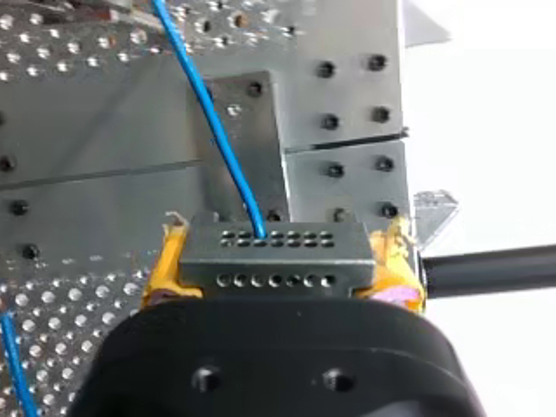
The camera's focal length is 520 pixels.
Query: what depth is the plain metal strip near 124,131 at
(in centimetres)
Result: 34.6 centimetres
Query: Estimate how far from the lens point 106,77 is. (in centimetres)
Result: 34.1 centimetres
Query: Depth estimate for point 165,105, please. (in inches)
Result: 13.4 inches
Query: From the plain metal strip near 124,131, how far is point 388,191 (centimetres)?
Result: 17.8 centimetres
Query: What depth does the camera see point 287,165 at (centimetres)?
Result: 34.5 centimetres
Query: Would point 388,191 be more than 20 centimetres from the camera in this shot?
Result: Yes
